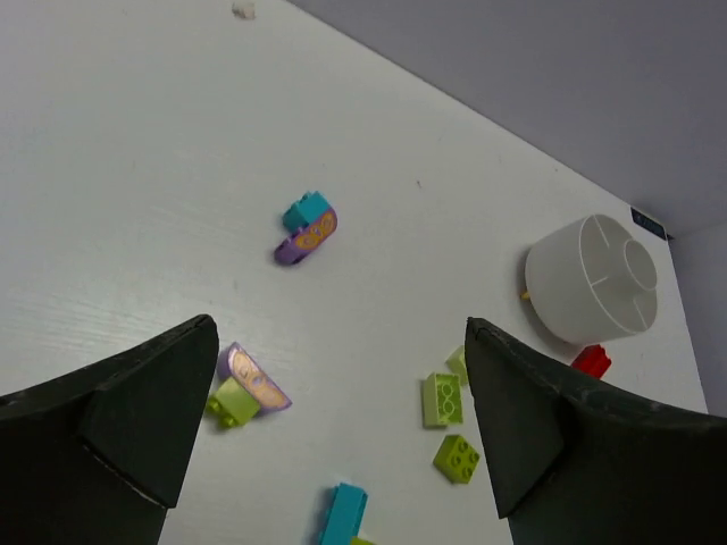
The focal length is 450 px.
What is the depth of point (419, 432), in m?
0.42
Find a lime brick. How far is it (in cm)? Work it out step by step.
Position in the image: (458, 460)
Opposite edges: (447, 478), (466, 440)
Span in pixels = √((466 − 447)² + (478 − 440)²) = 42 px
True span ≈ 3.8 cm
Depth = focal length × true span ÷ span in pixels = 450 × 3.8 ÷ 42 = 40.7 cm
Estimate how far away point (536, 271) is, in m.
0.54
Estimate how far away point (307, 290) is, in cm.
40.7
